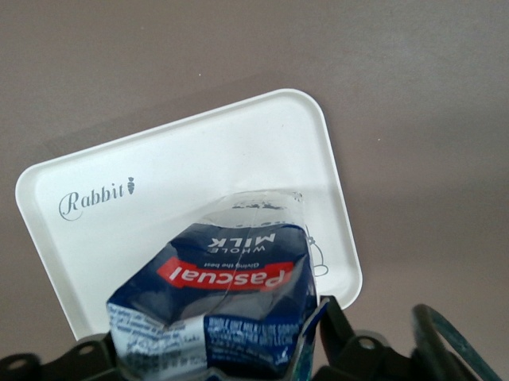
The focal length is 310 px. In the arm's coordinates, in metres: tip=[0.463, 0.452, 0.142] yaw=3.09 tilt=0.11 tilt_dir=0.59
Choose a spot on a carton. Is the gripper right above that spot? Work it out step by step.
Carton: at (222, 294)
Where the gripper would land: (256, 227)
Gap right in the picture ≈ 0.002 m
Gap up in the picture ≈ 0.034 m, after correcting for the viewing angle (in raw pixels, the point is below the landing spot)
Picture right, in the arm's axes = (cos(yaw), sin(yaw)) = (cos(3.09), sin(3.09)) = (-0.999, 0.052)
Picture up, in the arm's axes = (-sin(yaw), cos(yaw)) = (-0.052, -0.999)
Move = gap right × picture right + gap up × picture up = 0.002 × (-0.999, 0.052) + 0.034 × (-0.052, -0.999) = (-0.004, -0.034) m
New position = tip + move = (0.463, 0.452) + (-0.004, -0.034) = (0.459, 0.418) m
Distance to move = √((-0.004)² + (-0.034)²) = 0.034 m
Lined up (within 0.02 m)? 0.034 ≥ 0.02, so no
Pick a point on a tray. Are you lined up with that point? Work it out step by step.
Tray: at (158, 182)
Where the gripper would land: (256, 227)
Gap right in the picture ≈ -0.091 m
Gap up in the picture ≈ 0.046 m
Picture right, in the arm's axes = (cos(yaw), sin(yaw)) = (cos(3.09), sin(3.09)) = (-0.999, 0.052)
Picture up, in the arm's axes = (-sin(yaw), cos(yaw)) = (-0.052, -0.999)
Move = gap right × picture right + gap up × picture up = -0.091 × (-0.999, 0.052) + 0.046 × (-0.052, -0.999) = (0.089, -0.051) m
New position = tip + move = (0.463, 0.452) + (0.089, -0.051) = (0.552, 0.401) m
Distance to move = √(0.089² + (-0.051)²) = 0.103 m
Lined up (within 0.02 m)? 0.103 ≥ 0.02, so no
